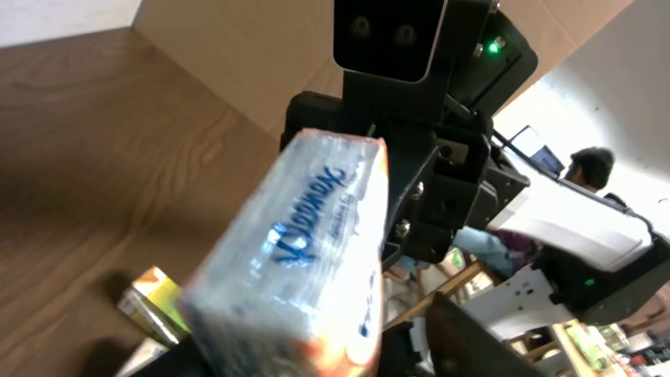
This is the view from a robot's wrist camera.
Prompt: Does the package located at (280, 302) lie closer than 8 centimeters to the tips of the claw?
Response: Yes

